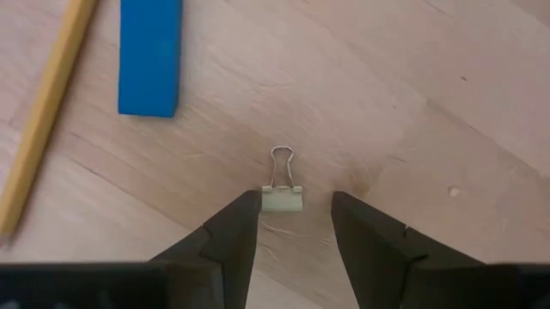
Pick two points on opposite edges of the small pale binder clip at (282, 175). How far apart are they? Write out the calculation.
Actual size ≈ 2.5 cm
Edge pixels: (282, 146), (282, 211)
Size in pixels = 211 − 146 = 65 px
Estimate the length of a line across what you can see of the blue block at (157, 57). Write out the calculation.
Actual size ≈ 2.1 cm
Edge pixels: (119, 57), (179, 58)
Size in pixels = √((179 − 119)² + (58 − 57)²) = 60 px
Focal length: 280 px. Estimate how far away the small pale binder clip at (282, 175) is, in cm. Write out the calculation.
Depth = focal length × actual size / size in pixels = 280 × 2.5 / 65 = 10.8 cm
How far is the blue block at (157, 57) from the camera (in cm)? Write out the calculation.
Depth = focal length × actual size / size in pixels = 280 × 2.1 / 60 = 9.8 cm
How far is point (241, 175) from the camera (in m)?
0.11
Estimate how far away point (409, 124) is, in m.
0.11
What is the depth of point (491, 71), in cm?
10.6
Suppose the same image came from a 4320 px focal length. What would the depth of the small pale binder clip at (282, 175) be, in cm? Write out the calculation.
Depth = focal length × actual size / size in pixels = 4320 × 2.5 / 65 = 166.2 cm
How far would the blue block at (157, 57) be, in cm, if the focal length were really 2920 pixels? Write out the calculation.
Depth = focal length × actual size / size in pixels = 2920 × 2.1 / 60 = 102.2 cm
